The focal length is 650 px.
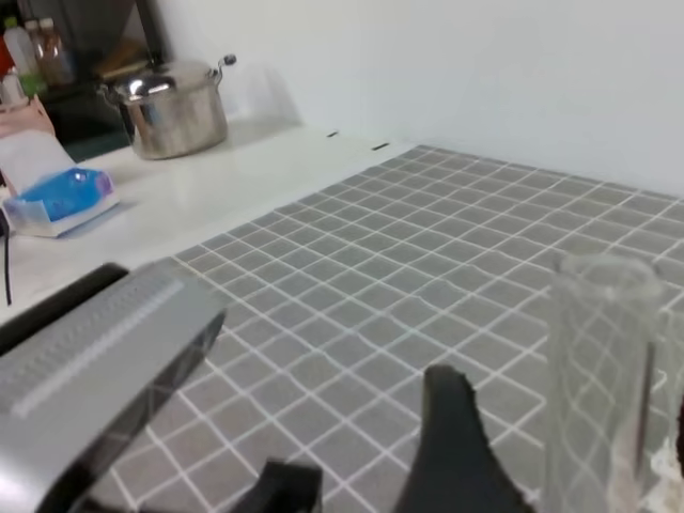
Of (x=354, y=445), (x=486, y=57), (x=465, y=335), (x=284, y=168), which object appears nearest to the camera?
(x=354, y=445)

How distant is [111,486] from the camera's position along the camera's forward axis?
1.521ft

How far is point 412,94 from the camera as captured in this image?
99.6 cm

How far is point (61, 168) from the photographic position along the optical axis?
0.955 meters

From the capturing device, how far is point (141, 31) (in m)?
1.552

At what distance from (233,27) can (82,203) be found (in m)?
0.561

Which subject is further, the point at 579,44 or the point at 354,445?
the point at 579,44

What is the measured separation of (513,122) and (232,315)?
47.6 cm

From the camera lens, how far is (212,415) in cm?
51.6

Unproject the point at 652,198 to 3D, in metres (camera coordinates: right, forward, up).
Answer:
(0.359, 0.733, 0.086)

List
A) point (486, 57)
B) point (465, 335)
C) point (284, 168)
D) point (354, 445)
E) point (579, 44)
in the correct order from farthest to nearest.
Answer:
point (284, 168) > point (486, 57) > point (579, 44) > point (465, 335) > point (354, 445)

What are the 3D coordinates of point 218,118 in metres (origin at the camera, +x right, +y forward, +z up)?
(-0.209, 1.212, 0.292)

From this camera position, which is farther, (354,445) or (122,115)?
(122,115)

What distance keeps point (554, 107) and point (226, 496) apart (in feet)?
2.048

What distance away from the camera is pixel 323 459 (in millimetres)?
456

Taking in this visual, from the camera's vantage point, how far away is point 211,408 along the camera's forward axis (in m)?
0.523

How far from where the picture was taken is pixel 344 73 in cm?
109.6

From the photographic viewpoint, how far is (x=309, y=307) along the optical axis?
25.17 inches

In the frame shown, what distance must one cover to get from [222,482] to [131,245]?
1.546 ft

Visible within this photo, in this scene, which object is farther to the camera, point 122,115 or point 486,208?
point 122,115

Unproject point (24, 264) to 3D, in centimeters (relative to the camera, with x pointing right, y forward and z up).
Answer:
(-39.4, 84.1, 1.4)

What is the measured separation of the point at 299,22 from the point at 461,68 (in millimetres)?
359

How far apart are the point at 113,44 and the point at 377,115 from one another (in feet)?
3.139
